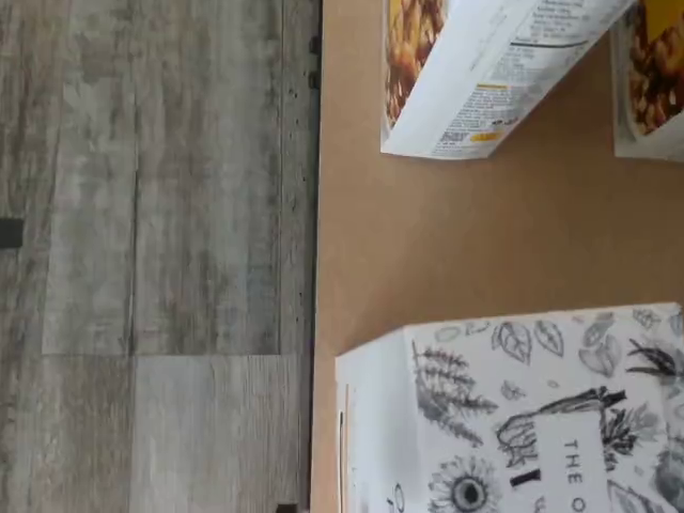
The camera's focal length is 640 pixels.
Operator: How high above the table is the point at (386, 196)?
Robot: roughly 0 cm
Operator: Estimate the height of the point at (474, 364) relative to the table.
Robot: roughly 18 cm
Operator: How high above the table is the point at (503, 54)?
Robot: roughly 11 cm
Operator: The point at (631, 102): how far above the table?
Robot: roughly 2 cm
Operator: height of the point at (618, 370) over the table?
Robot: roughly 18 cm
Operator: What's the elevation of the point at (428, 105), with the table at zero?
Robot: roughly 7 cm
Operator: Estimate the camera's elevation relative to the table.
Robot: roughly 32 cm
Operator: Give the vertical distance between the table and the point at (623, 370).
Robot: roughly 18 cm
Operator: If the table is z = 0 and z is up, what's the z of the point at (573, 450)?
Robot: roughly 19 cm
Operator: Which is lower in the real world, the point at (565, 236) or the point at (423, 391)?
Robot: the point at (565, 236)
